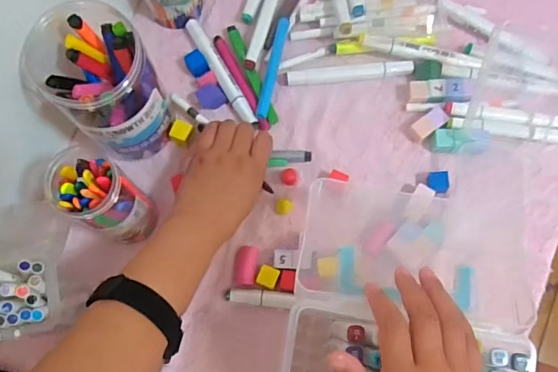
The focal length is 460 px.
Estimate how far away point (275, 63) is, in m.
0.52
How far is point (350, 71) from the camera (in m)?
0.52
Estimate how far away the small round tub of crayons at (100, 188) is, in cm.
45.1
